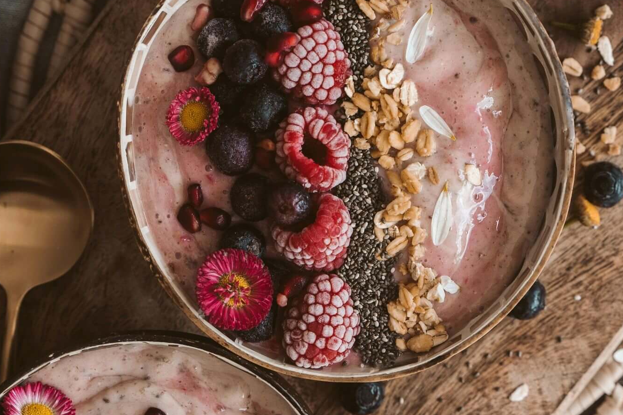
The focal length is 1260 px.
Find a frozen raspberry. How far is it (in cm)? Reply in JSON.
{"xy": [321, 323], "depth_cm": 34.1}
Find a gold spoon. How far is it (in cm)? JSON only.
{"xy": [12, 251], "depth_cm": 38.4}
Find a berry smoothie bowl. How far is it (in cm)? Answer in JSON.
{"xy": [345, 148], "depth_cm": 34.3}
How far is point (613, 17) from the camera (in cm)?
38.1
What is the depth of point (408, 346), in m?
0.359
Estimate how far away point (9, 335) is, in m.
0.383
